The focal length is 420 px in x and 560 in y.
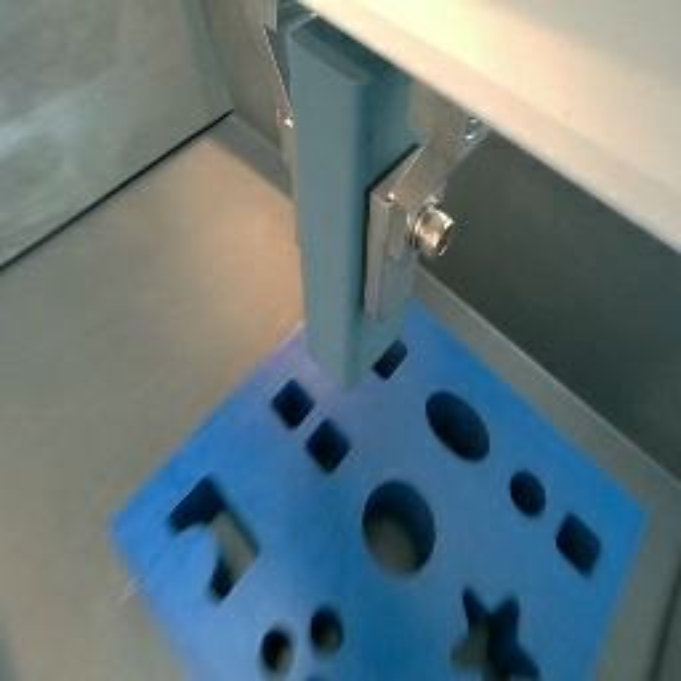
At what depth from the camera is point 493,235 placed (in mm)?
348

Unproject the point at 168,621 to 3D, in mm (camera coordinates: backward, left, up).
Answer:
(-217, 86, -111)

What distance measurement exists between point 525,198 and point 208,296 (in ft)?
0.903

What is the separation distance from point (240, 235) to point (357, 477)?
24.0 centimetres

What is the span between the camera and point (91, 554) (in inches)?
10.95

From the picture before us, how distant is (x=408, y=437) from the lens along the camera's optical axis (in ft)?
0.878

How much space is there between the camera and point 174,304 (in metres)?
0.375

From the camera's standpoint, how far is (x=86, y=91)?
0.419 meters

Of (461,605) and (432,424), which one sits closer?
(461,605)

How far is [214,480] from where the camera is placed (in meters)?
0.252

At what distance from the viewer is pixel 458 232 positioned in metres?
0.366

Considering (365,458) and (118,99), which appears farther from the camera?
(118,99)

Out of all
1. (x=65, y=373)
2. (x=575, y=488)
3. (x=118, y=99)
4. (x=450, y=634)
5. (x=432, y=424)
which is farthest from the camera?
(x=118, y=99)

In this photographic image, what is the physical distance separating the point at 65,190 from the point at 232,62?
0.208 metres

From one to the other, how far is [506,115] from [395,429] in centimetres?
21.3

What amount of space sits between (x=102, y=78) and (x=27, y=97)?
0.226 ft

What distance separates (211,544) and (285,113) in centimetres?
18.5

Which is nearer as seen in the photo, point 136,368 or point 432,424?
point 432,424

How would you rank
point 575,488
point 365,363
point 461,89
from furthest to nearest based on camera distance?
point 575,488 > point 365,363 > point 461,89

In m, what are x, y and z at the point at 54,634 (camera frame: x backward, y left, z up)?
(-0.257, 0.174, -0.138)

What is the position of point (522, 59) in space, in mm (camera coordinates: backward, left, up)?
(-66, -30, 34)

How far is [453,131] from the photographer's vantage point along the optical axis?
98 millimetres

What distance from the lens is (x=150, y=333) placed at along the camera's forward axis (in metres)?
0.360
